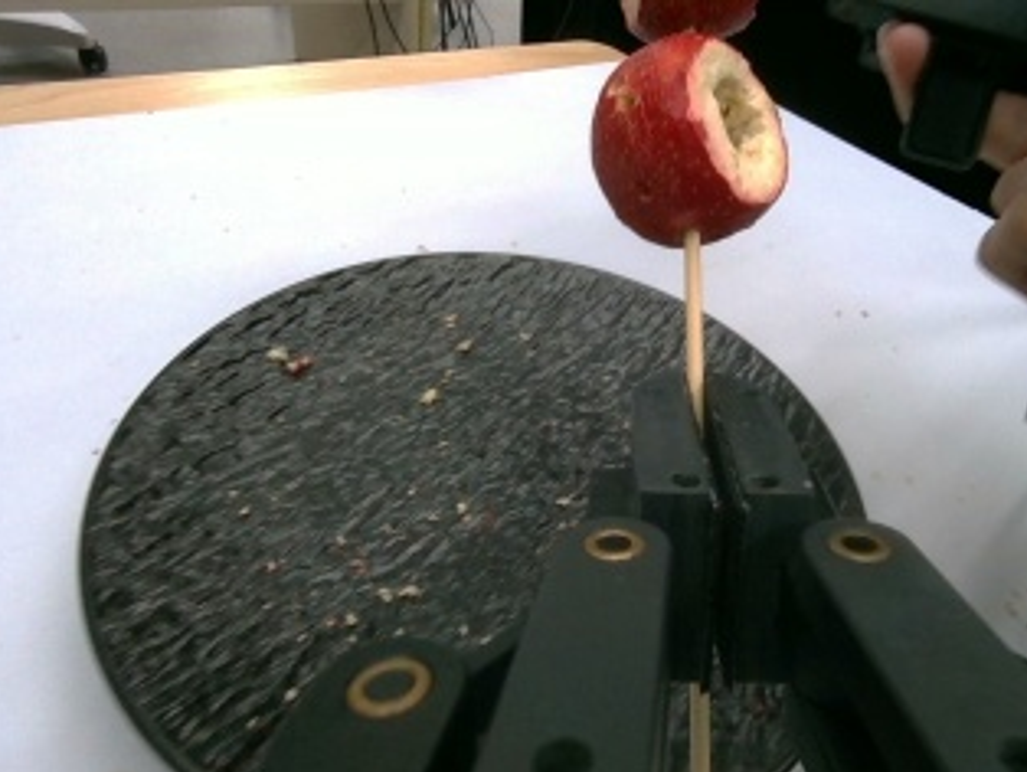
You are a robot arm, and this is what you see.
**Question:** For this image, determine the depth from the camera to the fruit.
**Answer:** ~91 mm

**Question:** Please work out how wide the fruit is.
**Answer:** ~26 mm

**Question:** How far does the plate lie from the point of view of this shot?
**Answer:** ~187 mm

